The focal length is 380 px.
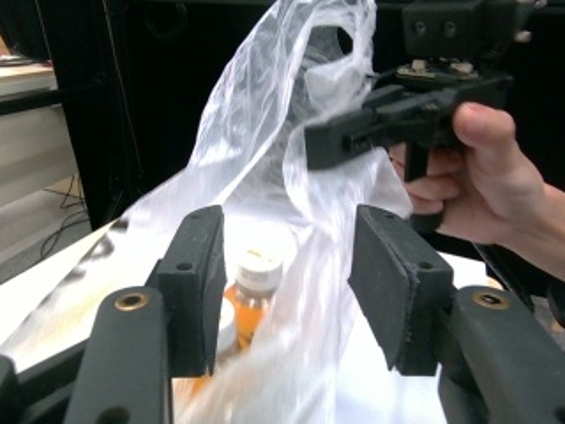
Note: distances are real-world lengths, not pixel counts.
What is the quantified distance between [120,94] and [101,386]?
5.113 feet

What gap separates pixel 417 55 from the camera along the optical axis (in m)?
0.235

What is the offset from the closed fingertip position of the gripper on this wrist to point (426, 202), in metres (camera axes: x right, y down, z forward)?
(0.095, -0.014, 0.150)

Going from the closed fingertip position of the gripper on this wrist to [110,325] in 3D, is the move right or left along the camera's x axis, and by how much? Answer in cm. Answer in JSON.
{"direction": "left", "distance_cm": 2.6}

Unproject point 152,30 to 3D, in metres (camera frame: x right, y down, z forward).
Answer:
(-0.502, -0.699, 1.438)

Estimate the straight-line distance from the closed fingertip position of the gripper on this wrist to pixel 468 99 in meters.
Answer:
0.147

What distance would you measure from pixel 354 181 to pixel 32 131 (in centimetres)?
183.7

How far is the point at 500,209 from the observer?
25.7 centimetres

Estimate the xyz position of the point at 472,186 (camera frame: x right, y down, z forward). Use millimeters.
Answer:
(124, -17, 262)

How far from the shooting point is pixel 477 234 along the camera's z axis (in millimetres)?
279

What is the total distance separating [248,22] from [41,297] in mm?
1188

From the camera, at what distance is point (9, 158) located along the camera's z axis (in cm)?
152.2

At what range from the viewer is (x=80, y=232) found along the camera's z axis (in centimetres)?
186.1

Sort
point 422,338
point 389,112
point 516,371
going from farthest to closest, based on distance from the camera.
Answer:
point 389,112 → point 422,338 → point 516,371

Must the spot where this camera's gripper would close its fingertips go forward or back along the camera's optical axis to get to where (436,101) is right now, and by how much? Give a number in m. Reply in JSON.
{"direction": "forward", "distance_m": 0.086}

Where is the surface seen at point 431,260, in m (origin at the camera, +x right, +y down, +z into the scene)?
(0.029, 0.009, 0.077)

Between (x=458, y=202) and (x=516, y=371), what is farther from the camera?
(x=458, y=202)

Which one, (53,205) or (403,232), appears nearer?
(403,232)

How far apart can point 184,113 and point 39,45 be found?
89.3 cm

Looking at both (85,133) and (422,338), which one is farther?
(85,133)

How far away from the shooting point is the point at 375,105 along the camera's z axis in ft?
0.742

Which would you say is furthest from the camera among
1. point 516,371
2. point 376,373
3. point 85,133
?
point 85,133

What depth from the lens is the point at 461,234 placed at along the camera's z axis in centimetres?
28.4

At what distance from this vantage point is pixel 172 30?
142.0 cm

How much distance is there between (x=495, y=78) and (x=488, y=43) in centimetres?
1.9

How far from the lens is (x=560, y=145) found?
95.4cm

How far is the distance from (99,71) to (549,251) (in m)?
1.466
